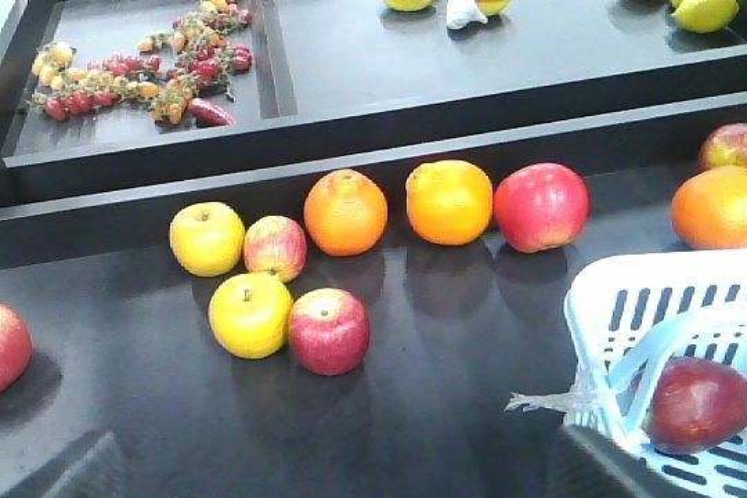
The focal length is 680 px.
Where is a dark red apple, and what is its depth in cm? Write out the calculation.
Location: (700, 407)
Endpoints: (698, 357), (698, 451)
Size in the image = 451 - 357 = 94 px
Actual size: about 7.1 cm
Depth = focal length * actual size / size in the image = 680 * 7.1 / 94 = 51.4 cm
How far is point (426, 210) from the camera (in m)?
0.715
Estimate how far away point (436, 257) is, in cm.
74.9
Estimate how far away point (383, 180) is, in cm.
79.0
